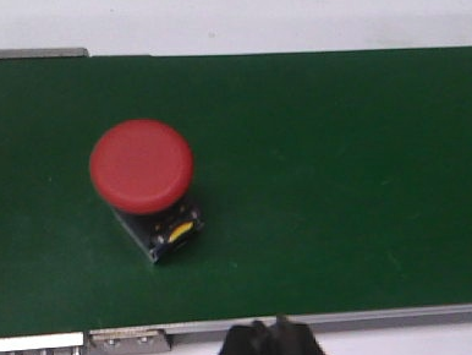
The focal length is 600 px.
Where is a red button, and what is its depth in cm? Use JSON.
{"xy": [140, 160], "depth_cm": 23.0}
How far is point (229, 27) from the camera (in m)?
0.420
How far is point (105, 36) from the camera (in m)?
0.408
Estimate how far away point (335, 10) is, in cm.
43.3
